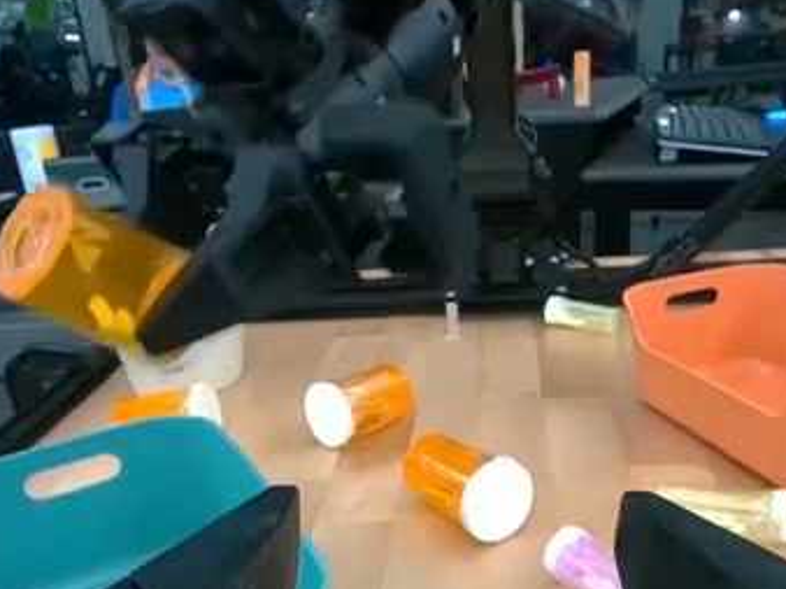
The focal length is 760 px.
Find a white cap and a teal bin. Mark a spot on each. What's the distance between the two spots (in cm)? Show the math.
White cap: at (498, 485), depth ≈ 42.2 cm
Teal bin: at (24, 555), depth ≈ 39.6 cm
Difference across the image ≈ 25.6 cm
Depth difference = 42.2 - 39.6 = 2.6 cm
Distance = sqrt(difference across the image^2 + depth difference^2) = sqrt(25.6^2 + 2.6^2) = 25.7 cm
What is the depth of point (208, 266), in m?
0.261
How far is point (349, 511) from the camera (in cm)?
46.9
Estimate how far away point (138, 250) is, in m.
0.257
